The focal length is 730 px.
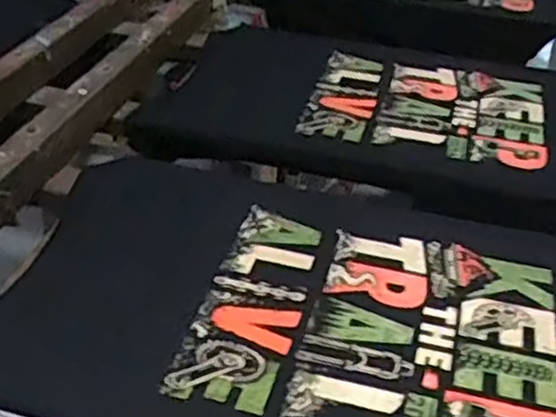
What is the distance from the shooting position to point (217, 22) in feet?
4.80

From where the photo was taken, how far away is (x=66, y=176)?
889 mm

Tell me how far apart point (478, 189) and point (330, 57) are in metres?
0.38

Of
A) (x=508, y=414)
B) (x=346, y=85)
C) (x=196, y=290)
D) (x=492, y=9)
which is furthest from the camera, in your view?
(x=492, y=9)

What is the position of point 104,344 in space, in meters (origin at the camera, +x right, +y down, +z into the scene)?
(-0.207, 0.162, 0.872)

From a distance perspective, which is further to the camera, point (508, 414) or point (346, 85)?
point (346, 85)

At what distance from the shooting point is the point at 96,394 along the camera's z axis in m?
0.85

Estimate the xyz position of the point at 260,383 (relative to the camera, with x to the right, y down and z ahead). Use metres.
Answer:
(-0.015, 0.157, 0.649)

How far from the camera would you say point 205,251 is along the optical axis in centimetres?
91.5

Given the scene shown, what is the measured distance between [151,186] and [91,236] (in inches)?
3.79

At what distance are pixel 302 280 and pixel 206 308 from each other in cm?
10.9

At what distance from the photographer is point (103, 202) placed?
900 millimetres

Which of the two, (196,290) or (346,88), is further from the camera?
(346,88)

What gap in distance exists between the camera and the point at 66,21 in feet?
3.77

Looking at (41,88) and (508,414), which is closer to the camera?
(508,414)

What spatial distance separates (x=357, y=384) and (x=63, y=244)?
1.379ft

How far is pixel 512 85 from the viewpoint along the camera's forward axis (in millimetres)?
1122

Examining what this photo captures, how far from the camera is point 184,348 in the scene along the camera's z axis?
67.4cm

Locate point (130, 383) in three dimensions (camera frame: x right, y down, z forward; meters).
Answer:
(-0.176, 0.209, 0.867)

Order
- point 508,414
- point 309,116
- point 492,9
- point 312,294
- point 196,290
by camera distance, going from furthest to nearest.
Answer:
1. point 492,9
2. point 309,116
3. point 196,290
4. point 312,294
5. point 508,414

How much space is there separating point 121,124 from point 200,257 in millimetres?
261

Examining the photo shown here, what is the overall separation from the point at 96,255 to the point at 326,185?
0.32 meters

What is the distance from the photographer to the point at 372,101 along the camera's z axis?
1.10 metres
